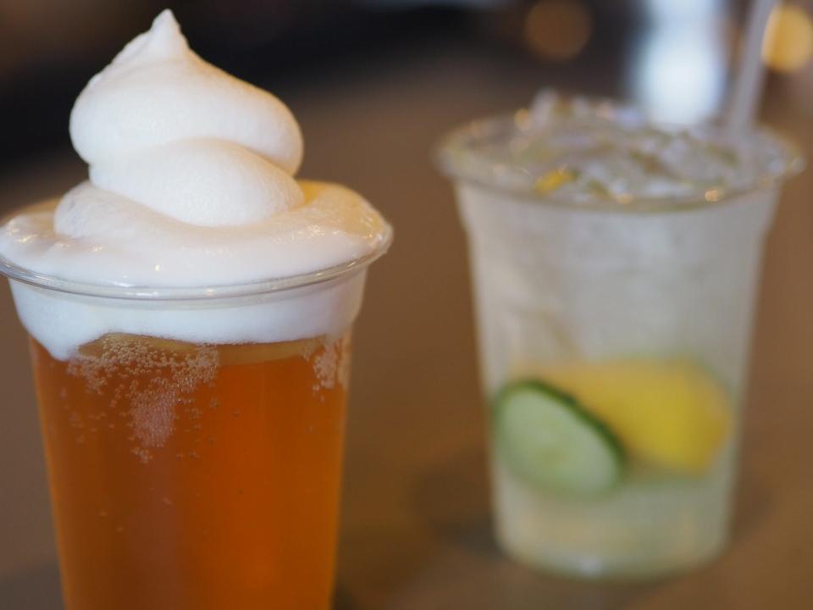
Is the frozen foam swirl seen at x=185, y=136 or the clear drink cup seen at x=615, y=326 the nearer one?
the frozen foam swirl
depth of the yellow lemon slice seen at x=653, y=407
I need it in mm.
431 millimeters
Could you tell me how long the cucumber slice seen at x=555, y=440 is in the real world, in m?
0.038 meters
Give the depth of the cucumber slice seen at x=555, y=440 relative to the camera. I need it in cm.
43.3 centimeters
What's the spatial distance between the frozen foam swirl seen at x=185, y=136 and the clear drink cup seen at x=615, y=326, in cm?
12.8 centimeters
